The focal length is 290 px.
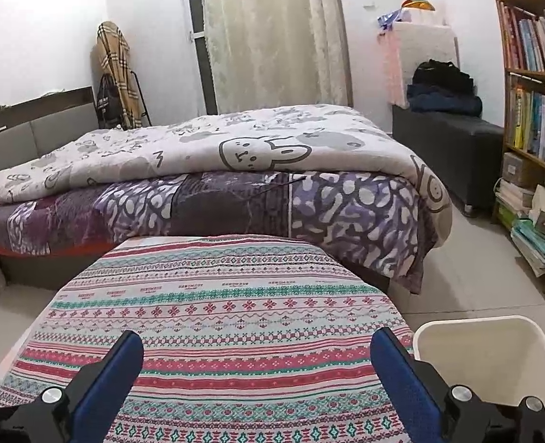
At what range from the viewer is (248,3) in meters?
2.077

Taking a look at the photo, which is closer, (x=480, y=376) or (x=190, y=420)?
(x=190, y=420)

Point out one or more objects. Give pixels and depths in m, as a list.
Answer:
- striped patterned cloth (225, 300): 0.408 m

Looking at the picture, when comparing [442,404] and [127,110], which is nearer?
[442,404]

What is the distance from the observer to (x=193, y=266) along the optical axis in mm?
499

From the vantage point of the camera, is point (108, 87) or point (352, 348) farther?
point (108, 87)

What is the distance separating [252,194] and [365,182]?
0.233 metres

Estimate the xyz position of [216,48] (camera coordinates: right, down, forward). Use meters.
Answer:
(-0.478, -1.587, 2.312)

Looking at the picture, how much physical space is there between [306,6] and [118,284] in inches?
101.71

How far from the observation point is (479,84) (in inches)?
53.86

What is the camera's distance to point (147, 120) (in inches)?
105.07

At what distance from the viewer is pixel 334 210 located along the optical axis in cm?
56.9

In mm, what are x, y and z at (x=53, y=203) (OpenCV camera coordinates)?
(-727, -82, 787)

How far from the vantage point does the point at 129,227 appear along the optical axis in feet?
2.175

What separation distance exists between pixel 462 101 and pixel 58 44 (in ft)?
9.854

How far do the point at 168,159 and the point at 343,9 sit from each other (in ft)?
7.415

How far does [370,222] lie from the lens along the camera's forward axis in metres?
0.541

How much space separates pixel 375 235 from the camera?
53.5 centimetres
